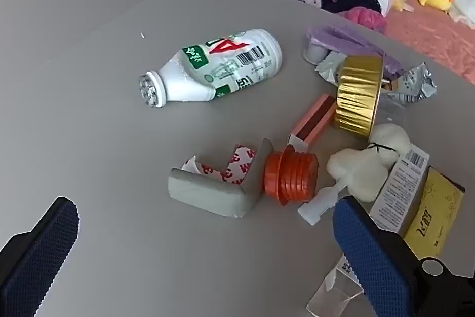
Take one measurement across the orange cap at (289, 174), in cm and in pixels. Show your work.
True size ≈ 3.7 cm
Edges: (263, 172), (317, 178)
Apparent size = √((317 - 263)² + (178 - 172)²) = 54 px
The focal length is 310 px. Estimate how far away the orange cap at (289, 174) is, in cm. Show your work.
Distance = focal length × true size / apparent size = 310 × 3.7 / 54 = 21.2 cm
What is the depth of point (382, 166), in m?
0.215
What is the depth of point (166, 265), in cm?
19.5
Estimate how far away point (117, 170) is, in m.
0.244
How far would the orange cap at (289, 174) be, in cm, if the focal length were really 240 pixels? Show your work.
Distance = focal length × true size / apparent size = 240 × 3.7 / 54 = 16.4 cm
